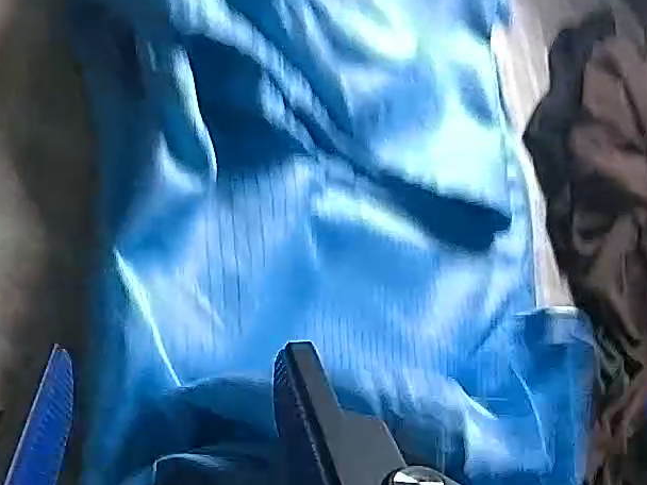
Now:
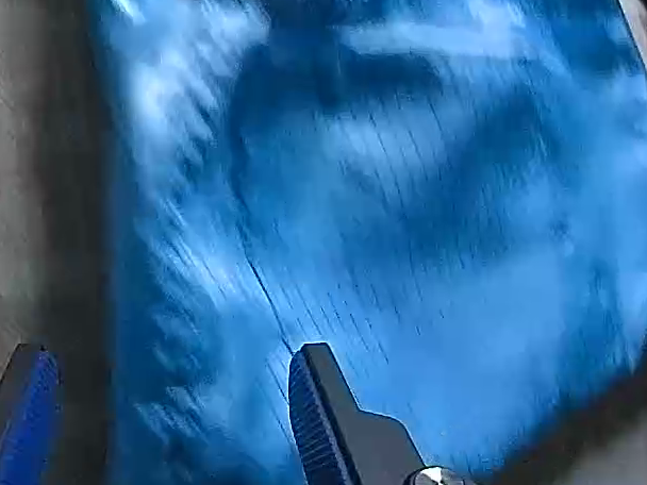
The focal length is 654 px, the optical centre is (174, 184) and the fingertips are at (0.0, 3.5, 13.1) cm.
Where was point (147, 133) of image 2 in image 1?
[118, 418]
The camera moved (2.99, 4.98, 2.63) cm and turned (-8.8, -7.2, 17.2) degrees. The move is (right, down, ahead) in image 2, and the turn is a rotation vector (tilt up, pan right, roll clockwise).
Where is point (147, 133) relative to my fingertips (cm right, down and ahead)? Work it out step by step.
Match in image 1: (118, 418)
Lens distortion: small
With the camera's turn undone = (118, 418) rotated by (8.8, 7.2, -17.2) degrees = (254, 305)
Parallax in y = 305 − 133 = 172 px
Pixels from centre = 305 − 184 = 121 px
Depth = (focal length × move down − pixels from centre × move ahead) / parallax = (654 × 4.98 − 121 × 2.63) / 172 = (3256.92 − 318.23) / 172 = 2938.69 / 172 = 17.1 cm
Right of the camera = (x − centre x) × depth / focal length = (147 − 174) × 17.1 / 654 = -0.7 cm
Down from the camera = (y − centre y) × depth / focal length = (133 − 184) × 17.1 / 654 = -1.3 cm
Offset = (right, down, depth) − fingertips = (-0.7, -1.3, 17.1) − (0.0, 3.5, 13.1) = (-0.7, -4.8, 4.0) cm
Would closing now pinch that exact spot? no
